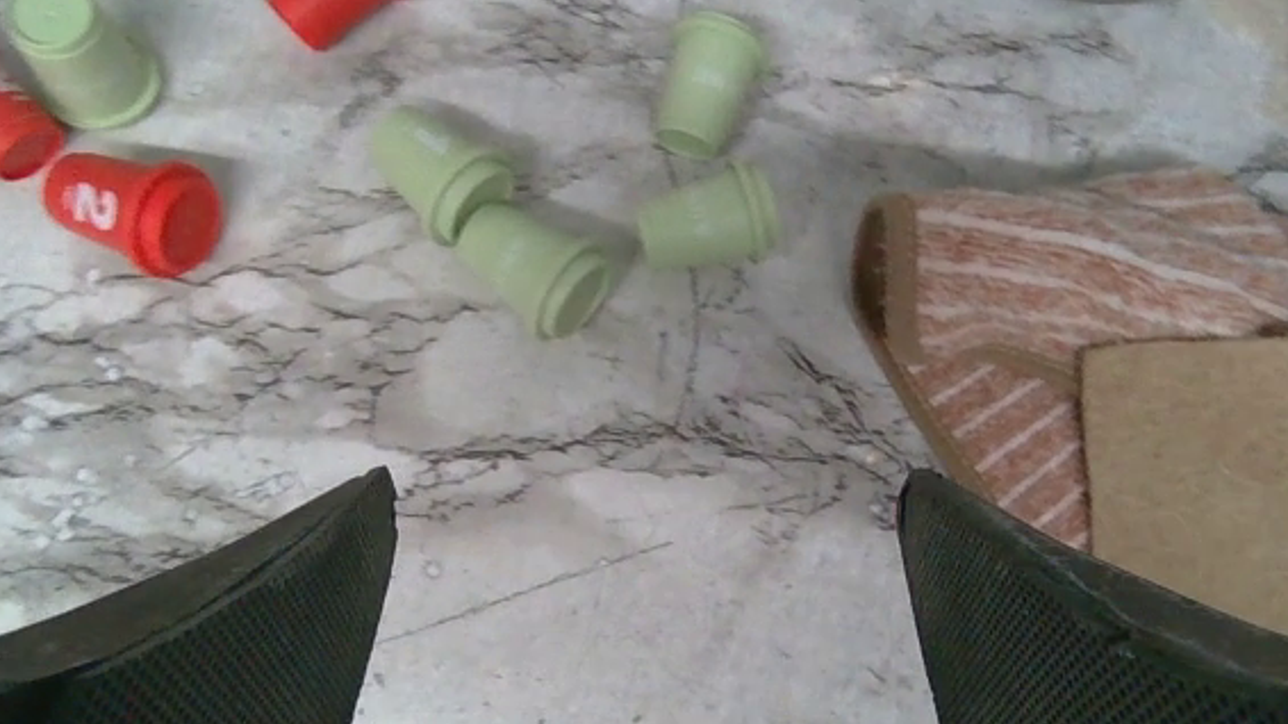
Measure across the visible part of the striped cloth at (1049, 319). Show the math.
True span ≈ 14.0 cm
Endpoints: (920, 422), (1227, 180)
Apparent span = √((1227 - 920)² + (422 - 180)²) = 391 px
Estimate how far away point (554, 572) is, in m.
0.283
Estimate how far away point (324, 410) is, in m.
0.285
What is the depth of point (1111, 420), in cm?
29.0
